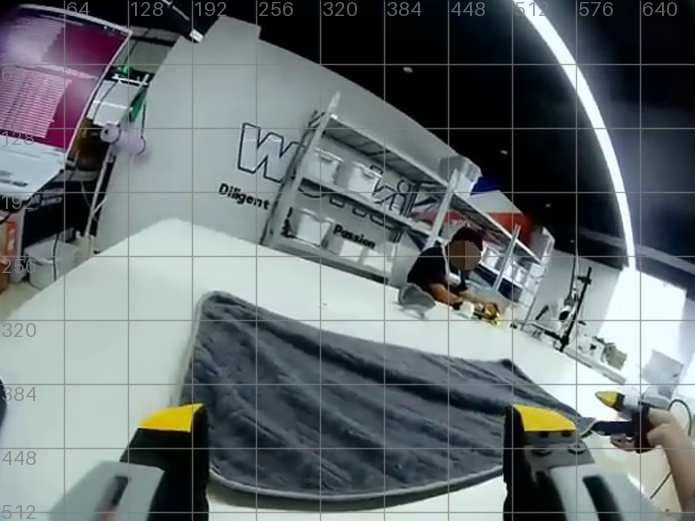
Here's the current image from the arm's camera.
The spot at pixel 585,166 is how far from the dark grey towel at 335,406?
The estimated distance from the spot at pixel 585,166 to the dark grey towel at 335,406 is 3.76 metres.
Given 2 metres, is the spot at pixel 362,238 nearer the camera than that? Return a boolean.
false
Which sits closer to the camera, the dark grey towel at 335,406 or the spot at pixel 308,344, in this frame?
Of the spot at pixel 308,344 and the dark grey towel at 335,406, the one nearer the lens is the dark grey towel at 335,406.
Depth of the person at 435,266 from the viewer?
The range from the camera to the person at 435,266 is 1.71 metres.
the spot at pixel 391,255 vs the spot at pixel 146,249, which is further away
In this photo, of the spot at pixel 391,255 and the spot at pixel 146,249, the more distant one is the spot at pixel 391,255.
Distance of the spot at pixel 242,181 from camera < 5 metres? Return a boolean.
true
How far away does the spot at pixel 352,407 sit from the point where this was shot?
The distance from the camera to the spot at pixel 352,407 is 0.26 metres.
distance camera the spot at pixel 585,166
From the lens, the spot at pixel 585,166 is about 2.32 metres away.
